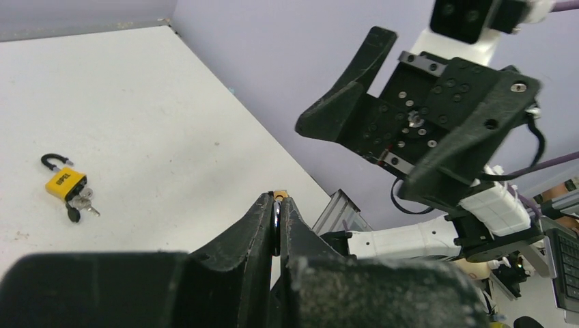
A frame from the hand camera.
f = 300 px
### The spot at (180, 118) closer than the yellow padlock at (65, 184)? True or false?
false

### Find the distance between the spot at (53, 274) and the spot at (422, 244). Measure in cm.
56.4

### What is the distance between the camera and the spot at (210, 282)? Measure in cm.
4.4

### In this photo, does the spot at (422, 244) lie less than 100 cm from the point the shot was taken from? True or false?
true

